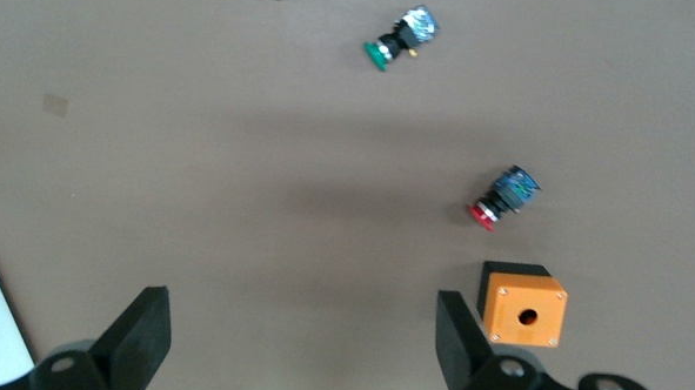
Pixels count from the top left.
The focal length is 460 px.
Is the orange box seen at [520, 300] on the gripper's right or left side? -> right
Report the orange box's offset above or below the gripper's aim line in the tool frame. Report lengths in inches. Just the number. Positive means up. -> -6.5
